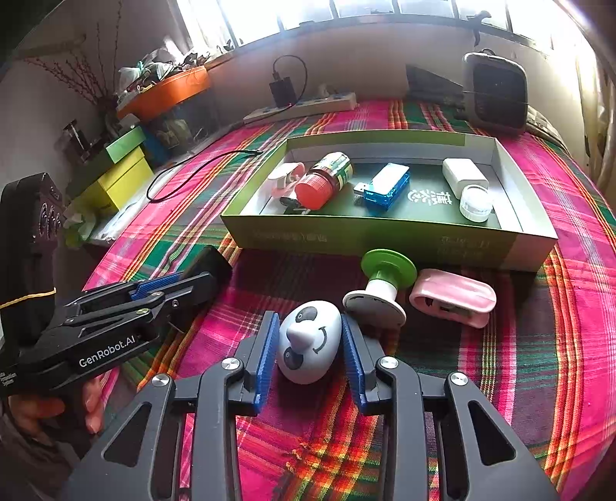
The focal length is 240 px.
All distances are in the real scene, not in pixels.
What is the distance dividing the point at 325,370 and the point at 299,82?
60.2 centimetres

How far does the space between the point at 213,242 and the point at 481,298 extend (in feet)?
0.711

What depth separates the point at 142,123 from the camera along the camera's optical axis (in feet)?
1.434

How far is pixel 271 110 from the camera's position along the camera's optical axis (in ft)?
1.497

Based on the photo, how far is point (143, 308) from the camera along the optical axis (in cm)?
10.4

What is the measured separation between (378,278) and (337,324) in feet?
0.104

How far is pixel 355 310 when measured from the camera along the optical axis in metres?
0.118

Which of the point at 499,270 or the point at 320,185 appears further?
the point at 320,185

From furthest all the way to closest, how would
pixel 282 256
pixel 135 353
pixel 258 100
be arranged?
pixel 258 100
pixel 282 256
pixel 135 353

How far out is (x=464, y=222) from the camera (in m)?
0.152

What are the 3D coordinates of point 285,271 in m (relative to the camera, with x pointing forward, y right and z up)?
(0.169, -0.015, -0.009)

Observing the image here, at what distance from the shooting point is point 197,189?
12.41 inches

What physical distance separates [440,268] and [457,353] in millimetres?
56

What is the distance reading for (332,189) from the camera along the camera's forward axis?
189mm

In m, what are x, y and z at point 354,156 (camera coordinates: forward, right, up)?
(0.241, 0.052, 0.113)

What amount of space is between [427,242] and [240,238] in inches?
5.33

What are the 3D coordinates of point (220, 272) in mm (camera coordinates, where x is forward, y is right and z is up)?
(168, -63, -10)

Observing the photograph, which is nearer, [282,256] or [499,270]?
[499,270]

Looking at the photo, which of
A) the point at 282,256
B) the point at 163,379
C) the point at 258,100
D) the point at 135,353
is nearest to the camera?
the point at 163,379

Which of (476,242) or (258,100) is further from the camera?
(258,100)

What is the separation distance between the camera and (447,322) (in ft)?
0.373

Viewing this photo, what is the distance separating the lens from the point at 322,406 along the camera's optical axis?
104 millimetres

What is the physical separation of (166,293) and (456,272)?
0.187 meters
